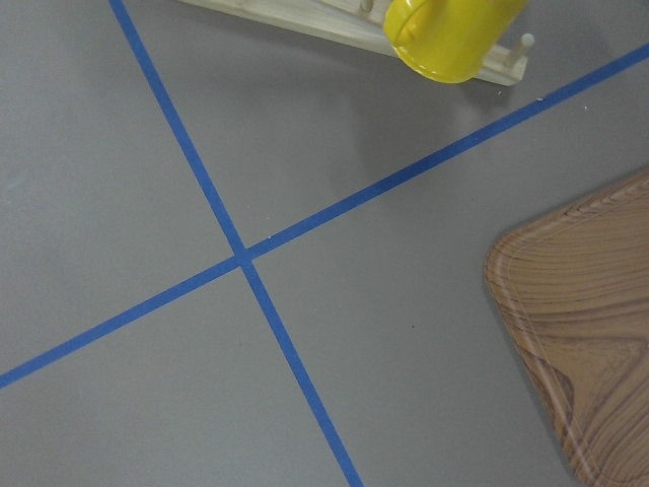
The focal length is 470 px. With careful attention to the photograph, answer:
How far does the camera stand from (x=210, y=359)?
0.383 m

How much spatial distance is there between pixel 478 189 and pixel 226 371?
0.249 meters

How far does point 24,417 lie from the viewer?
39.4cm

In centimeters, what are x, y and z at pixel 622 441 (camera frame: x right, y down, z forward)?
(22.4, 14.8, 35.1)

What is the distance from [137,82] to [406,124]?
0.725 ft

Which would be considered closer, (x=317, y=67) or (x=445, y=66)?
(x=445, y=66)

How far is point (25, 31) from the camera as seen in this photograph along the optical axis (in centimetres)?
38.9

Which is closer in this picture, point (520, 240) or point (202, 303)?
point (520, 240)

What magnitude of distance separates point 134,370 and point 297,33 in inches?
11.98

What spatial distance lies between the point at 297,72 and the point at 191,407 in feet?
0.935

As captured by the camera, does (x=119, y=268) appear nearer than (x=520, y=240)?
No

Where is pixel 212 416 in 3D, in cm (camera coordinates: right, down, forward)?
(-9.1, 13.9, 38.4)

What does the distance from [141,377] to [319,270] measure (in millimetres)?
172

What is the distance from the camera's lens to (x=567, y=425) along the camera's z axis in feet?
1.160

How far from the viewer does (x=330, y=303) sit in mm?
378

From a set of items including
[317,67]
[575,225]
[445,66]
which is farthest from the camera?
[317,67]

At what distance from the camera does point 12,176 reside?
1.284 ft

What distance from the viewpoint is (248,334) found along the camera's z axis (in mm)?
381

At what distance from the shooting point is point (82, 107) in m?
0.387

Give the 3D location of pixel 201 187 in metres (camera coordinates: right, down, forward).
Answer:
(-0.100, -0.047, 0.383)

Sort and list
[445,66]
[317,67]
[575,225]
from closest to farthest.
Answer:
[445,66] → [575,225] → [317,67]

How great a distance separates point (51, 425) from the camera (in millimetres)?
392

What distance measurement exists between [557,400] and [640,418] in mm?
63
